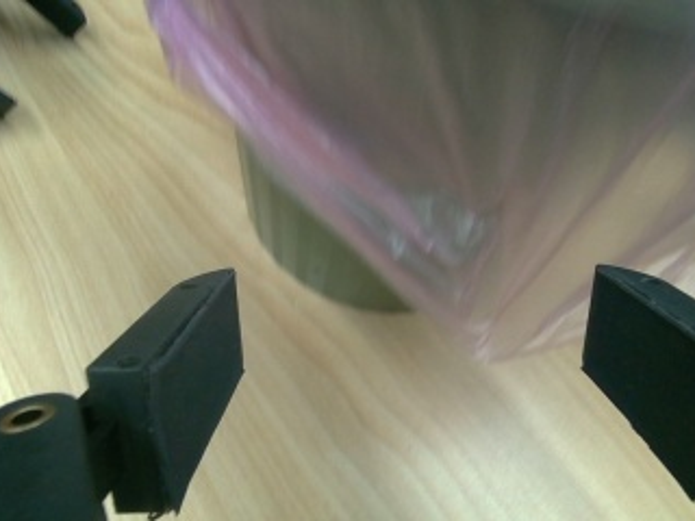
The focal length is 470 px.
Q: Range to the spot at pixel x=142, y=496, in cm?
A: Roughly 6.7 cm
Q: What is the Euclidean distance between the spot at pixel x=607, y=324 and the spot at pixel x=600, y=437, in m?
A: Roughly 0.190 m
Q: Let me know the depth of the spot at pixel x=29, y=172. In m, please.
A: Roughly 0.263 m
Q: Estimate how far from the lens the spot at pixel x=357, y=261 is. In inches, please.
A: Roughly 8.3 in
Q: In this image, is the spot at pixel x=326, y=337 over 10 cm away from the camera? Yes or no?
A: Yes
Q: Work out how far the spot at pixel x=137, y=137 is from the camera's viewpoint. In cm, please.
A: Roughly 28.6 cm
